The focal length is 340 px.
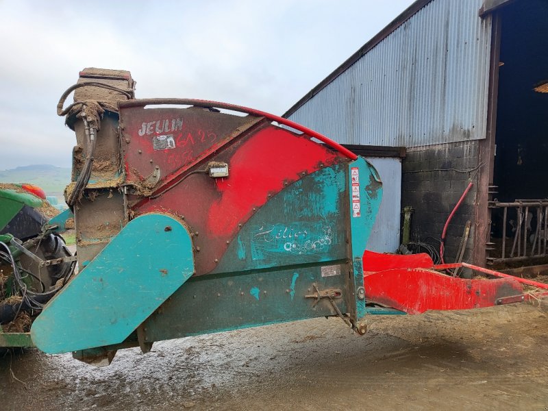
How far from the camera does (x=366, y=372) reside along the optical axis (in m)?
3.07

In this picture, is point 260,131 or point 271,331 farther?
point 271,331

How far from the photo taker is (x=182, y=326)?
7.82ft

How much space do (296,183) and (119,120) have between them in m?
1.30

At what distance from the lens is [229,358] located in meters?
3.43

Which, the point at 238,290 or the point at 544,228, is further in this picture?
the point at 544,228

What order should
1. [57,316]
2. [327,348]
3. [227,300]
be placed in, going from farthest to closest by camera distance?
[327,348], [227,300], [57,316]

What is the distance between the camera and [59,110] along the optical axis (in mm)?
2336

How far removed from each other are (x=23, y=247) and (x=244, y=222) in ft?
6.73

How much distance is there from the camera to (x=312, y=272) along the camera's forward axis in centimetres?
263

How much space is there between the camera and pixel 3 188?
3459mm

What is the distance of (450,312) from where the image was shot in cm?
462

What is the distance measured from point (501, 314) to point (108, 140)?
201 inches

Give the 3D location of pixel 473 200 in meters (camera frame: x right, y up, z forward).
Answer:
(3.34, 0.09, 5.64)

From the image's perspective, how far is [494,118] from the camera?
17.8 feet

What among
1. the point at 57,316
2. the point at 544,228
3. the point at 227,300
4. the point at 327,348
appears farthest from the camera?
the point at 544,228

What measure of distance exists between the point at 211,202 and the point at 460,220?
5098 mm

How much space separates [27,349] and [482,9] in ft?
25.4

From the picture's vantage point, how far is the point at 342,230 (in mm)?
2656

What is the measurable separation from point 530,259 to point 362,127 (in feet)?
15.8

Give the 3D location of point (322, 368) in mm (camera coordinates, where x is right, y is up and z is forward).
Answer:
(455, -1533, 3180)

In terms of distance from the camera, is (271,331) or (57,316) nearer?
(57,316)

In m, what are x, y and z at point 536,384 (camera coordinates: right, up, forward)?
(2.21, -1.51, 2.84)
